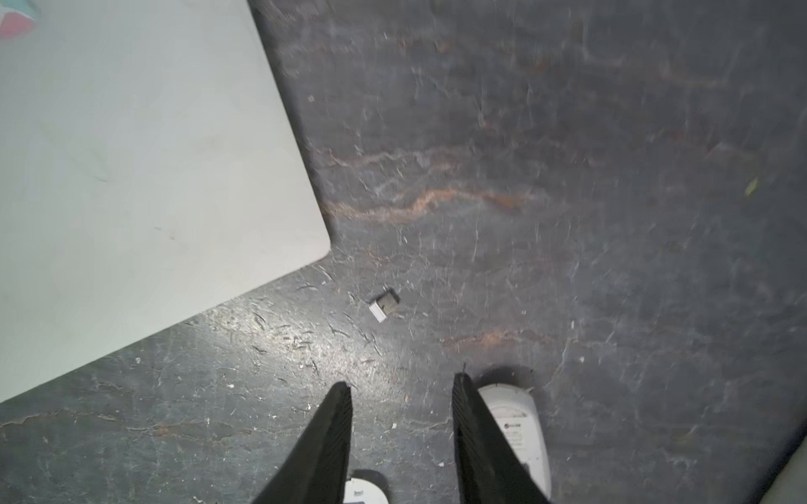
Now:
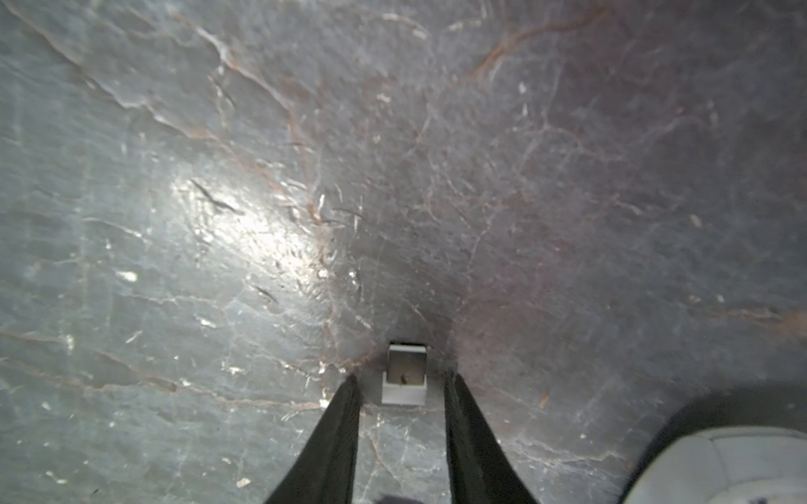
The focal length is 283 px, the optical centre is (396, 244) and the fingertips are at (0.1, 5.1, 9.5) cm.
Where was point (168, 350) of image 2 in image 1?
[247, 414]
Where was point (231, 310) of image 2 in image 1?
[270, 390]
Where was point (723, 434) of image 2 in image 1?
[486, 388]
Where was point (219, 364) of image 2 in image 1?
[267, 415]
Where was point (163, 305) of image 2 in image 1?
[244, 394]
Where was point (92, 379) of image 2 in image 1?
[216, 436]
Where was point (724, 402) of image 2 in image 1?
[482, 377]
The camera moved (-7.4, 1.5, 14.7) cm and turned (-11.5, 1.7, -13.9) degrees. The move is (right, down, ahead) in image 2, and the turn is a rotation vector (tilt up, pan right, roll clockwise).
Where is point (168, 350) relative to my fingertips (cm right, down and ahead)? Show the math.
In image 1: (247, 414)
Lens distortion: small
Corrected for the turn = (247, 414) rotated by (11.5, -1.7, 13.9) degrees = (221, 309)
Parallax in x = 221 - 168 = 53 px
Pixels from centre = 221 - 396 = -175 px
Depth = (focal length * move right - pixels from centre * move ahead) / parallax = (283 * (-7.4) - (-175) * 14.7) / 53 = (-2094.2 - (-2572.5)) / 53 = 478.3 / 53 = 9.0 cm
Right of the camera: about -7.3 cm
Down from the camera: about 3.2 cm
Offset = (right, down, depth) - fingertips = (-7.3, 3.2, 9.0) - (0.1, 5.1, 9.5) = (-7.4, -1.9, -0.5) cm
Would closing now pinch that exact spot? no
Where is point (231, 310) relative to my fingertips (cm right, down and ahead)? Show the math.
In image 1: (270, 390)
Lens distortion: small, but non-square pixels can throw off triangulation
Depth by eye: about 8.7 cm
Right of the camera = (x - centre x) * depth / focal length = (231 - 396) * 8.7 / 283 = -5.1 cm
Down from the camera = (y - centre y) * depth / focal length = (310 - 244) * 8.7 / 283 = 2.0 cm
Offset = (right, down, depth) - fingertips = (-5.1, 2.0, 8.7) - (0.1, 5.1, 9.5) = (-5.2, -3.1, -0.8) cm
Would closing now pinch that exact spot? no
